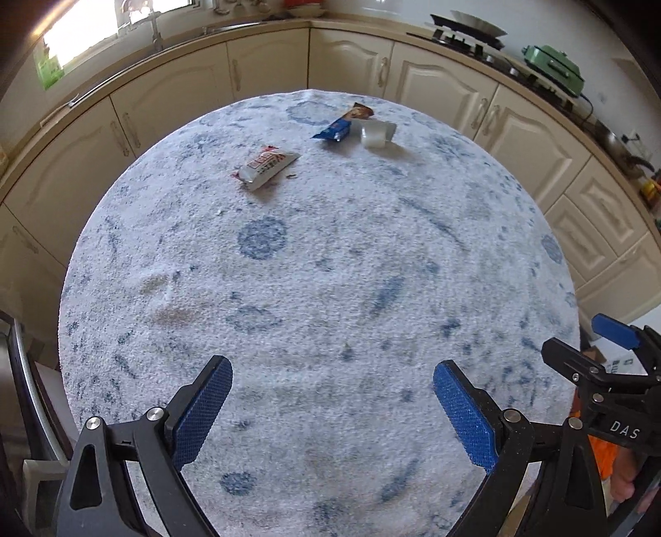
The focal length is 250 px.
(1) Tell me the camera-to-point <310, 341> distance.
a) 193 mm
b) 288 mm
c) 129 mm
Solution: a) 193 mm
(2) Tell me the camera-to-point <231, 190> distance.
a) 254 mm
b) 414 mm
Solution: a) 254 mm
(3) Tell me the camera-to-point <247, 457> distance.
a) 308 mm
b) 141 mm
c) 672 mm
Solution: b) 141 mm
